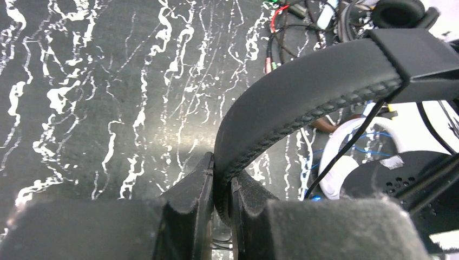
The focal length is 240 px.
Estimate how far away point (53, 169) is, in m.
0.346
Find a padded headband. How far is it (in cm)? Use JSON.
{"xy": [346, 75], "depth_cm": 7.4}
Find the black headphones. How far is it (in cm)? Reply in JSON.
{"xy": [395, 13], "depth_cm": 51.1}
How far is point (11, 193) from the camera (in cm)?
32.9
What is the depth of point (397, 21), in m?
0.520
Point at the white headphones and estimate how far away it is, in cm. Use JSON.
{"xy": [346, 163], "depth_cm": 43.3}
